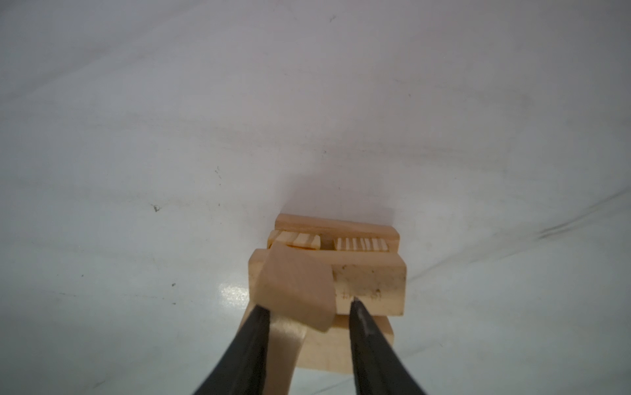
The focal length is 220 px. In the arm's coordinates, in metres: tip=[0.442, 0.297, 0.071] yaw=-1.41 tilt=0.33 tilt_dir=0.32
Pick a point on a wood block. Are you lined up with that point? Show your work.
Wood block: pixel (331, 229)
Spot straight below the gripper: (305, 313)
Error right in the picture ≈ 0.014 m
Error up in the picture ≈ 0.021 m
Picture right, in the arm's axes = (cos(yaw), sin(yaw)) = (cos(-1.41), sin(-1.41)) = (0.160, -0.987)
Picture up, in the arm's axes = (-sin(yaw), cos(yaw)) = (0.987, 0.160)
Move = error right × picture right + error up × picture up = 0.014 × (0.160, -0.987) + 0.021 × (0.987, 0.160) = (0.023, -0.010) m
Goal = tip + move = (0.442, 0.297) + (0.023, -0.010) = (0.465, 0.287) m
Distance to move = √(0.023² + (-0.010)²) = 0.025 m
Lined up (within 0.02 m)? 0.025 ≥ 0.02, so no
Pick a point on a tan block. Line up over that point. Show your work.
Tan block: pixel (369, 275)
Spot straight below the gripper: (305, 313)
Error right in the picture ≈ 0.029 m
Error up in the picture ≈ 0.009 m
Picture right, in the arm's axes = (cos(yaw), sin(yaw)) = (cos(-1.41), sin(-1.41)) = (0.160, -0.987)
Picture up, in the arm's axes = (-sin(yaw), cos(yaw)) = (0.987, 0.160)
Move = error right × picture right + error up × picture up = 0.029 × (0.160, -0.987) + 0.009 × (0.987, 0.160) = (0.014, -0.027) m
Goal = tip + move = (0.442, 0.297) + (0.014, -0.027) = (0.456, 0.270) m
Distance to move = √(0.014² + (-0.027)²) = 0.030 m
Lined up to begin with (within 0.02 m)? 0.030 ≥ 0.02, so no
